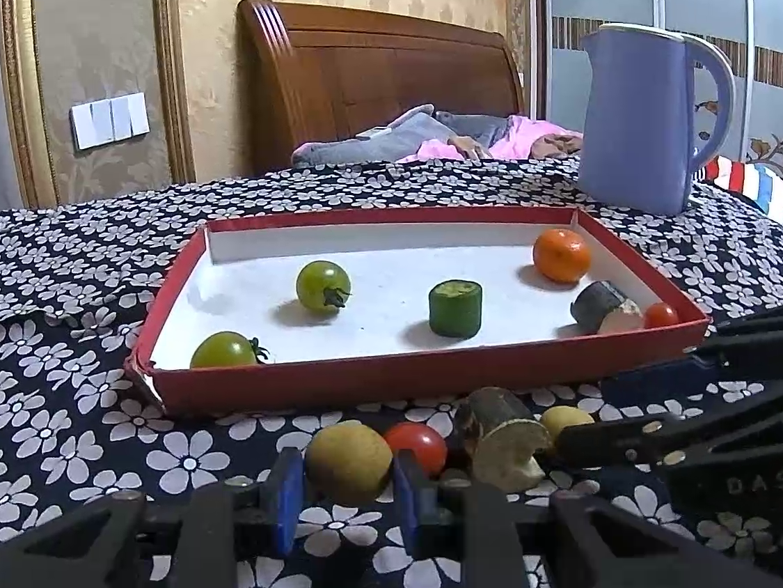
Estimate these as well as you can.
[request] With two side-by-side cameras at this spot, which would have the bigger pixel offset between views: the small round tan fruit located at (x=349, y=456) or the green fruit located at (x=322, y=280)? Return JSON.
[reply] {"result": "the small round tan fruit"}
[request] Suppose the wrist-camera picture is spun 180 degrees. Of the green fruit located at (x=322, y=280) or the small round tan fruit located at (x=349, y=456), which ends up closer to the image's bottom? Return JSON.
[reply] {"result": "the green fruit"}
[request] Suppose a person claims the green fruit located at (x=322, y=280) is farther from the lens than the small round tan fruit located at (x=349, y=456). Is that person right or wrong? Return JSON.
[reply] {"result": "right"}
[request] If a hook dragged the red tray located at (x=233, y=274) horizontally until it reached the nearer side edge of the picture, would it move right or left? Return JSON.
[reply] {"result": "left"}
[request] If an object at the centre and the red tray located at (x=233, y=274) were listed from left to right, would the red tray located at (x=233, y=274) be listed after or before the centre object? Return JSON.
[reply] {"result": "before"}
